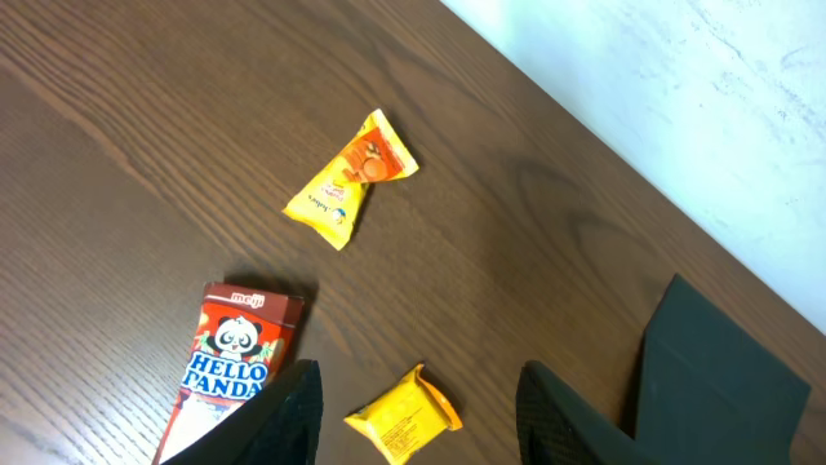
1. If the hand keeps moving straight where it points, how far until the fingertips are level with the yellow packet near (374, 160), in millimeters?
296 millimeters
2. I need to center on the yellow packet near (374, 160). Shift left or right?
left
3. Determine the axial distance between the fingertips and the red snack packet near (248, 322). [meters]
0.181 meters
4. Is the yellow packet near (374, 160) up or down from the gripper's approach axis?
down
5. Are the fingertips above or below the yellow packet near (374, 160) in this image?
below
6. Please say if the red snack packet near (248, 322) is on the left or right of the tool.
left
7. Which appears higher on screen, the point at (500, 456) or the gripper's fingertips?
the gripper's fingertips
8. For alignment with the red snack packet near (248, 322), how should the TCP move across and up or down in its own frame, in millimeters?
left: 126 millimeters, then down: 126 millimeters
